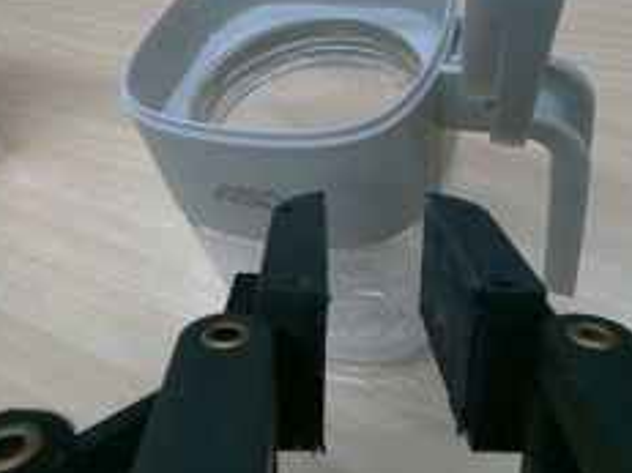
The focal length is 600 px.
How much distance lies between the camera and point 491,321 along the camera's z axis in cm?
7.7

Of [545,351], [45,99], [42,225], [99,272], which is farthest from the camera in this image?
[45,99]

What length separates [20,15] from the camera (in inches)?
14.97

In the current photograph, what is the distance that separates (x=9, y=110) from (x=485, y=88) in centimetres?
30.2

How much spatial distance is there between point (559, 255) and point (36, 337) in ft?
0.613

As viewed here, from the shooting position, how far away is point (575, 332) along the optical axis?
73 millimetres

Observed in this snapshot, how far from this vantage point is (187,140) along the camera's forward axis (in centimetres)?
12.4

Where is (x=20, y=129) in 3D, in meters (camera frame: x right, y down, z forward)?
(-0.153, -0.056, 0.307)

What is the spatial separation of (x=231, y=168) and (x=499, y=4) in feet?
0.221

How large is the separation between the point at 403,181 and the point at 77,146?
21.4cm

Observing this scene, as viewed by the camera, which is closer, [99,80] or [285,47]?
[285,47]

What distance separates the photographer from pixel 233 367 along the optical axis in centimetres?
6.5

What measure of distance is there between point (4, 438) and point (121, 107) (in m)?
0.267

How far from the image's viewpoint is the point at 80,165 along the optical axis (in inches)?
11.08

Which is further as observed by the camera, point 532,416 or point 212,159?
point 212,159

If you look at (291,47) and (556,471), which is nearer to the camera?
(556,471)

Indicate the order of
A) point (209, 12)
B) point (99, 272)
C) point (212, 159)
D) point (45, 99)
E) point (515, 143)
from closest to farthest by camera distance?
point (515, 143), point (212, 159), point (209, 12), point (99, 272), point (45, 99)

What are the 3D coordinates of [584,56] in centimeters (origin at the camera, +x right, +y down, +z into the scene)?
(12.3, -8.3, 26.7)

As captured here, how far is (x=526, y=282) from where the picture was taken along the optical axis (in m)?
0.078

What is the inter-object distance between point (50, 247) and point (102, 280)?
3.4cm

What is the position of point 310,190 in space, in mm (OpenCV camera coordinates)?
(-1, -10, 125)

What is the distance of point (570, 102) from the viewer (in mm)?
138

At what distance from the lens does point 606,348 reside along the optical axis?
0.069m
